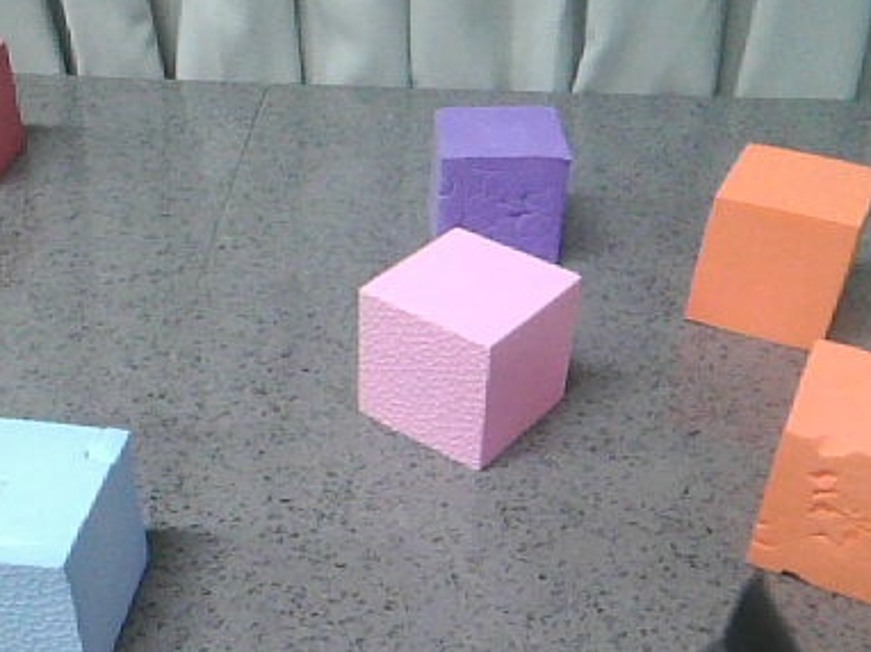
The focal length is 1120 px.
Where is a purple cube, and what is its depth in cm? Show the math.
Location: (502, 158)
Opposite edges: (433, 178), (565, 184)
Apparent size = √((565 − 433)² + (184 − 178)²) = 132 px
Actual size ≈ 6.1 cm
Depth = focal length × actual size / apparent size = 1120 × 6.1 / 132 = 51.8 cm
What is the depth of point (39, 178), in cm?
61.6
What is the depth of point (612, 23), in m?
0.69
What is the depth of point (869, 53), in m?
0.70
